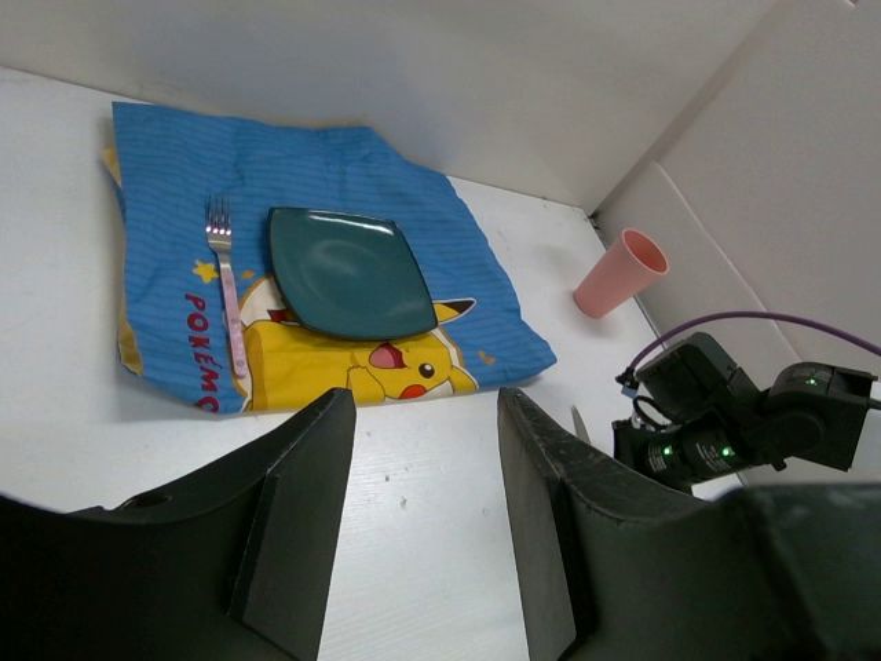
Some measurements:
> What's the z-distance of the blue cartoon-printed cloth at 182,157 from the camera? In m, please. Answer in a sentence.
From the lens, the blue cartoon-printed cloth at 182,157 is about 0.565 meters away.
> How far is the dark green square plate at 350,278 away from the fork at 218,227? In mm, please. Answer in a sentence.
A string stretched from the dark green square plate at 350,278 to the fork at 218,227 would measure 145 millimeters.
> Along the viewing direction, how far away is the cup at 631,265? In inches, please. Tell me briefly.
The depth of the cup at 631,265 is 29.5 inches.
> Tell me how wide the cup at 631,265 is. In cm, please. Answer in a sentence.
A grasp on the cup at 631,265 requires a jaw opening of about 7.0 centimeters.
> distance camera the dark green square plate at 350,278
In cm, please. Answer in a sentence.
Relative to the camera, the dark green square plate at 350,278 sits at a depth of 59.8 centimeters.
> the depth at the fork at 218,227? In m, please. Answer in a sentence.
The estimated depth of the fork at 218,227 from the camera is 0.556 meters.
